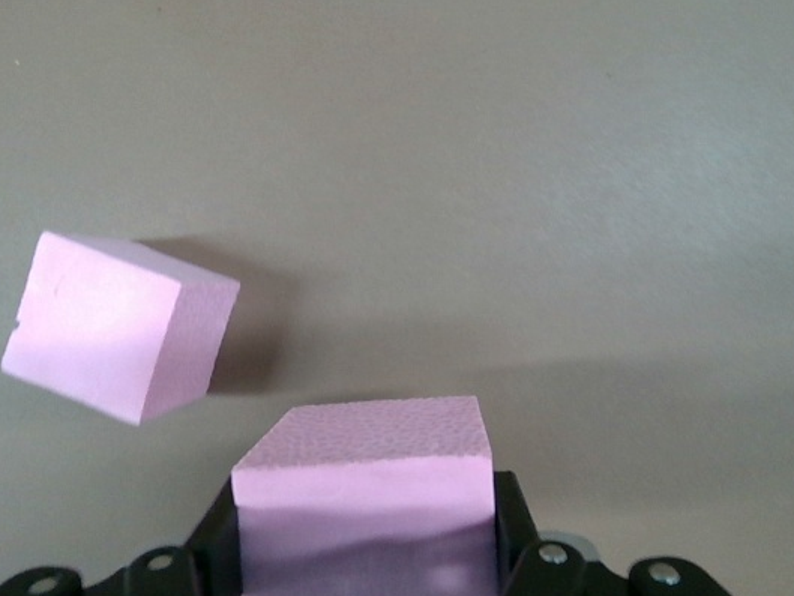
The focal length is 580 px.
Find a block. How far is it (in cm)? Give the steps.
Location: (123, 323)
Edges: (23, 298), (215, 359)
Size in pixels = √((215 − 23)² + (359 − 298)²) = 201 px
True size ≈ 8.2 cm
Depth = focal length × true size / size in pixels = 580 × 8.2 / 201 = 23.7 cm
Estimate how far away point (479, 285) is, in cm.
27.4
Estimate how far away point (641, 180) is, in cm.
26.7
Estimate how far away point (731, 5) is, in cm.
26.3
